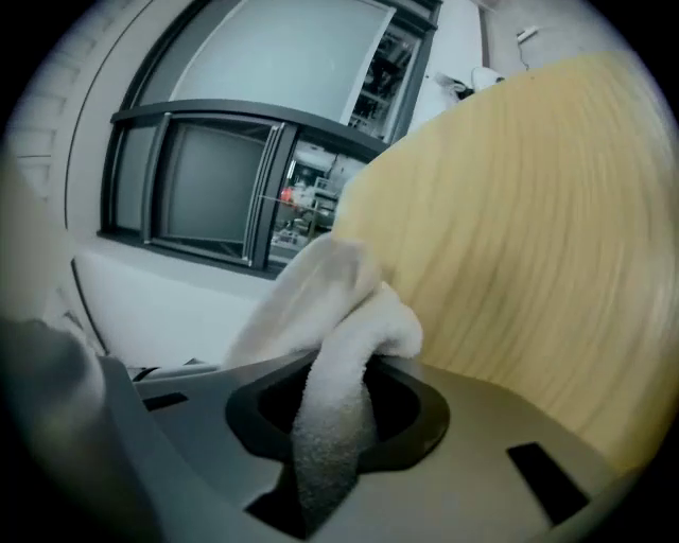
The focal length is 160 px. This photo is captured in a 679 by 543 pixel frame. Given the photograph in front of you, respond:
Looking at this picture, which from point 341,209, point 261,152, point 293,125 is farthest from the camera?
point 261,152

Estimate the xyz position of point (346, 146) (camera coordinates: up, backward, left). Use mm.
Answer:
(729, -803, -36)

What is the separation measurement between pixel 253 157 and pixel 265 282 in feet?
2.762

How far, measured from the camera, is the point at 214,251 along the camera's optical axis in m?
0.830

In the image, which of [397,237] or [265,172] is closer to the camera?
[397,237]

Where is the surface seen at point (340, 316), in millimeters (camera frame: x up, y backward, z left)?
(-26, -91, 0)

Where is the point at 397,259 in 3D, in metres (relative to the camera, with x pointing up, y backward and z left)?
(0.012, -0.153, -0.056)

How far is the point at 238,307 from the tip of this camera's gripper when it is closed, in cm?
76.7

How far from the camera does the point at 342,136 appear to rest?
0.705 meters

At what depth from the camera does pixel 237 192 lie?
921 millimetres

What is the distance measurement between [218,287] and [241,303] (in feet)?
0.481

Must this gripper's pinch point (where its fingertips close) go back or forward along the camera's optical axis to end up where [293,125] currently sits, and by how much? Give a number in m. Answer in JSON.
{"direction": "forward", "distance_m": 0.551}

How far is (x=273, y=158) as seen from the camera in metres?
0.703

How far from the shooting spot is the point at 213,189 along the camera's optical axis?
851mm

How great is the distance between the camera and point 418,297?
0.121 meters

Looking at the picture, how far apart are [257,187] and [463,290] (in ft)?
3.122

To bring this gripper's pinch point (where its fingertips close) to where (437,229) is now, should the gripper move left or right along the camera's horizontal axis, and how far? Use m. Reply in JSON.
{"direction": "right", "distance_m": 0.084}

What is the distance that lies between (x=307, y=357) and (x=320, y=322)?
0.021 meters

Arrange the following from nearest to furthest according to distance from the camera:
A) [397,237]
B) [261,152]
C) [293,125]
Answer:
[397,237] < [293,125] < [261,152]

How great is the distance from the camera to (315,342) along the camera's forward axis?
0.088 meters

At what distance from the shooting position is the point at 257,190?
74.9cm

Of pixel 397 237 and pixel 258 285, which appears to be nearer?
pixel 397 237

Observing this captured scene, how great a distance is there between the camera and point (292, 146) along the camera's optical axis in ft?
2.347

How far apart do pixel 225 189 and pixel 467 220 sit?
4.199 feet

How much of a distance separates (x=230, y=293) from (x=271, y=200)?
52.0 cm

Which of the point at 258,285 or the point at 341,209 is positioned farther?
the point at 258,285

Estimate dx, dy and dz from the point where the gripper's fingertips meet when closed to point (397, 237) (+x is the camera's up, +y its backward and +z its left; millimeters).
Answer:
(88, -51, -65)
